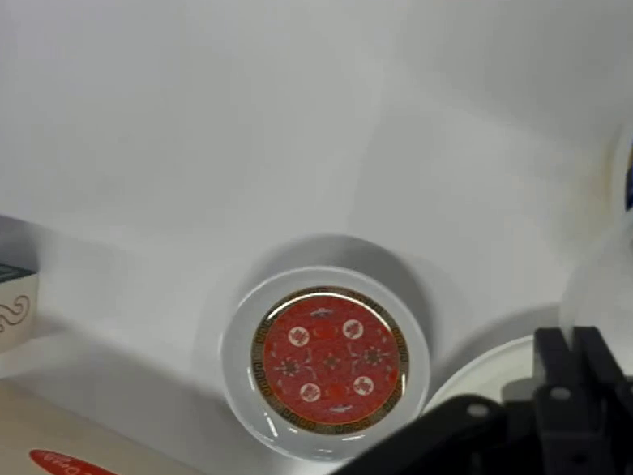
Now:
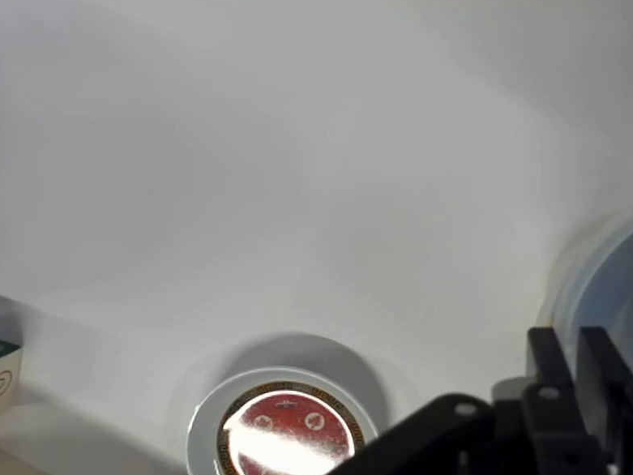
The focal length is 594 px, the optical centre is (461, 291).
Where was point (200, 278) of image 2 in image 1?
[222, 182]
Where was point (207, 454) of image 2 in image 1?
[243, 375]
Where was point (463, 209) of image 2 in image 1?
[495, 84]
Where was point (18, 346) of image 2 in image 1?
[33, 272]
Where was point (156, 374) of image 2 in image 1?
[182, 292]
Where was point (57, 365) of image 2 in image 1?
[77, 290]
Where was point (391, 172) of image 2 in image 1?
[417, 48]
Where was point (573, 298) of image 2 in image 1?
[618, 171]
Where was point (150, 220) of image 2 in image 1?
[165, 122]
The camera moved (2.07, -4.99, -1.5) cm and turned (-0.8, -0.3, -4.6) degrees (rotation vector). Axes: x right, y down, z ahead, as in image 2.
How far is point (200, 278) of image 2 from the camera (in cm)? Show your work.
In image 1: (222, 182)
Lens distortion: small
With the camera's turn undone = (222, 182) rotated by (0.8, 0.3, 4.6) degrees = (235, 155)
Parallax in y = 155 − 278 = -123 px
Pixels from centre = 155 − 291 = -136 px
Depth = (focal length × move down − pixels from centre × move ahead) ÷ parallax = (594 × (-4.99) − (-136) × (-1.5)) ÷ (-123) = (-2964.06 − 204) ÷ (-123) = -3168.06 ÷ (-123) = 25.8 cm
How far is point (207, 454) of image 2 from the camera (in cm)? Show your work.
In image 1: (243, 375)
Lens distortion: small
With the camera's turn undone = (243, 375) rotated by (0.8, 0.3, 4.6) degrees = (241, 349)
Parallax in y = 349 − 454 = -105 px
Pixels from centre = 349 − 291 = 58 px
Depth = (focal length × move down − pixels from centre × move ahead) ÷ parallax = (594 × (-4.99) − 58 × (-1.5)) ÷ (-105) = (-2964.06 − (-87)) ÷ (-105) = -2877.06 ÷ (-105) = 27.4 cm
